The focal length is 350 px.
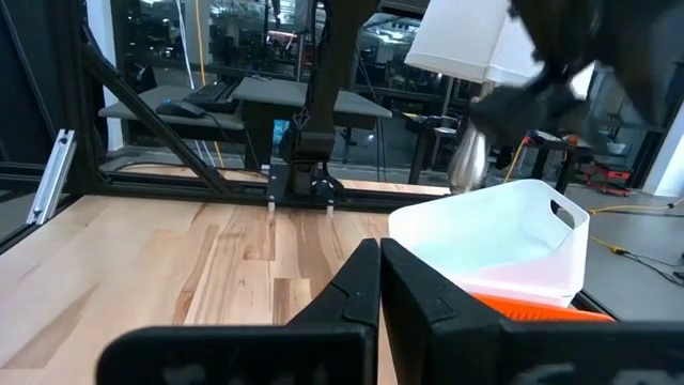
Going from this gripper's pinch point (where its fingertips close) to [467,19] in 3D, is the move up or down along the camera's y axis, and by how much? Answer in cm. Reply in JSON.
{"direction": "up", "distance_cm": 23.4}

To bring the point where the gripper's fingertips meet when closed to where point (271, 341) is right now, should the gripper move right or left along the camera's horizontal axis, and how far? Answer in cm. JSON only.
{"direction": "left", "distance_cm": 1.8}

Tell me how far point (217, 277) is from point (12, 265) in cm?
22.2

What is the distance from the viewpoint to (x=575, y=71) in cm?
28.5

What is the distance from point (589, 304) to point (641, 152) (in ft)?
15.359

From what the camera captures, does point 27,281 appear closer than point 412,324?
No

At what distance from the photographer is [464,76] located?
425mm

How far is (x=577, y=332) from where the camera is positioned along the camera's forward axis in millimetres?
35

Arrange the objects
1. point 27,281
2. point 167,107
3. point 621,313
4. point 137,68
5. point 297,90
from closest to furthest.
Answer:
point 27,281
point 167,107
point 297,90
point 621,313
point 137,68

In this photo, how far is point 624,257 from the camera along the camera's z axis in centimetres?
256.3

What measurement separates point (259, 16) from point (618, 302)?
352.8cm

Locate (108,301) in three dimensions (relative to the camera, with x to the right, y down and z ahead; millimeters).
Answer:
(-252, 113, 357)

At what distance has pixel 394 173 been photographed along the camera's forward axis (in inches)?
134.05

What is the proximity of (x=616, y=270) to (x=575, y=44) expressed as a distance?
2.750 meters

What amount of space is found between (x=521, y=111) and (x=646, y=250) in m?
3.332

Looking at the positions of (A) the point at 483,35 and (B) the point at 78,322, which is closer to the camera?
(B) the point at 78,322

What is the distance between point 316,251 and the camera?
0.510 m

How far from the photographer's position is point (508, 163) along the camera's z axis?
10.468 feet

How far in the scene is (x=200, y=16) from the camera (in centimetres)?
312.8

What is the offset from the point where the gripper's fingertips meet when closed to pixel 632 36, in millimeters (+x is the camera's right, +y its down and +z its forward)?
(194, -131, 138)

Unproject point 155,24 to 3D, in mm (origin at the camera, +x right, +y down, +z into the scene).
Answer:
(-1754, -1521, 3090)

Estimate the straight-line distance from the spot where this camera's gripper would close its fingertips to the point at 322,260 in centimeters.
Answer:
39.2

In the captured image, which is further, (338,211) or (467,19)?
(338,211)

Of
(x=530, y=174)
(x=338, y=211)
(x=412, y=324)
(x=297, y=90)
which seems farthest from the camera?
(x=530, y=174)

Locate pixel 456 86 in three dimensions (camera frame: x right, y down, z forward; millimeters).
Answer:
(1092, -1082, 3504)

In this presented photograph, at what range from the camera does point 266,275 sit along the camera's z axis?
1.444 ft

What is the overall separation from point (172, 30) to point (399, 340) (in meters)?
3.771
